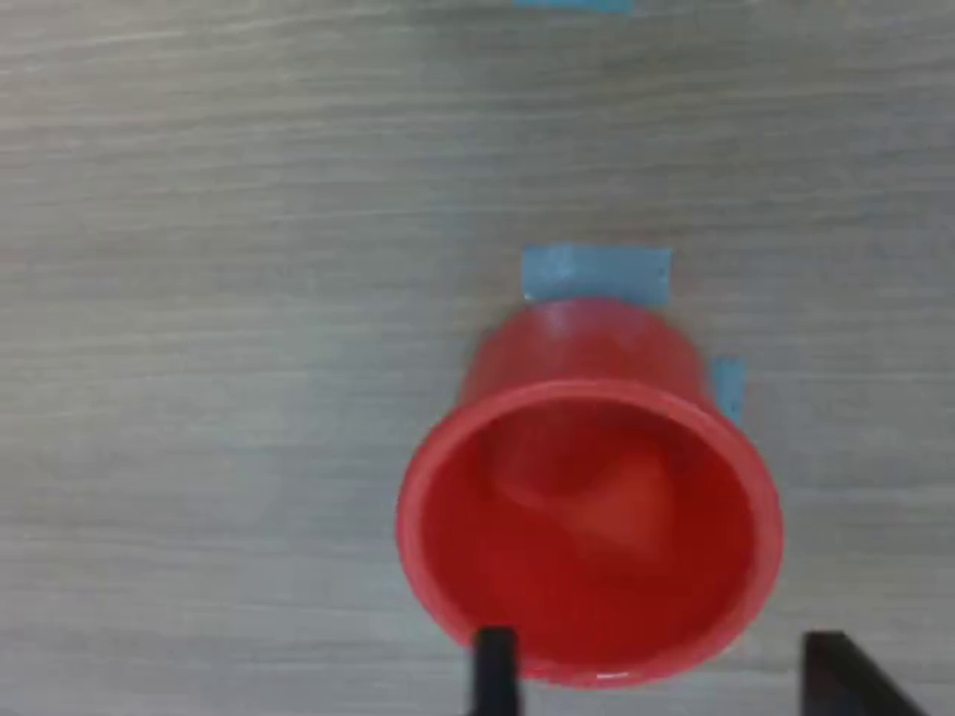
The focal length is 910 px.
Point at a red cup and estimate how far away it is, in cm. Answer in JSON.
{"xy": [585, 507], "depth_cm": 29.9}
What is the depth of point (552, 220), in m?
0.268
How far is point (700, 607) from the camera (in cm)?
24.2
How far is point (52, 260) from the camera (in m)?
0.293
